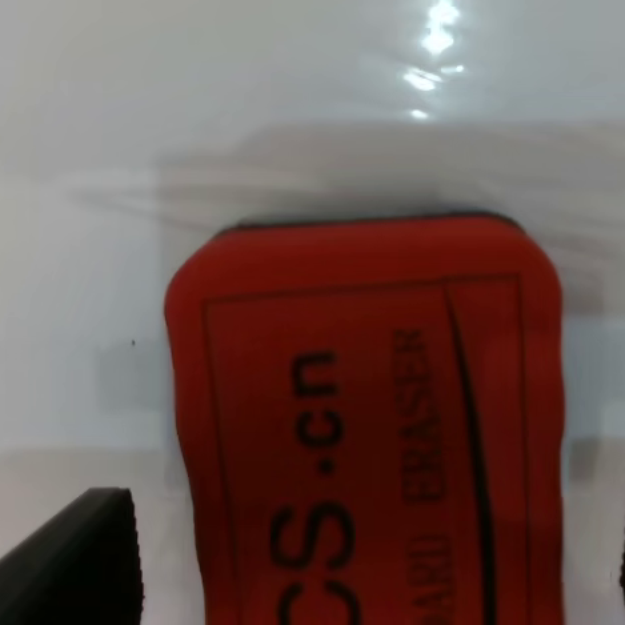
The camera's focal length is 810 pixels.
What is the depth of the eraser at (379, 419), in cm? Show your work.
Actual span ≈ 5.7 cm
Edges: (176, 419), (563, 419)
Span in pixels = 563 - 176 = 387 px
Depth = focal length × actual span / span in pixels = 810 × 5.7 / 387 = 11.9 cm
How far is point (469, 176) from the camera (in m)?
0.13
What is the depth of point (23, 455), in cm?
14.6
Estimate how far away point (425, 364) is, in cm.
11.7
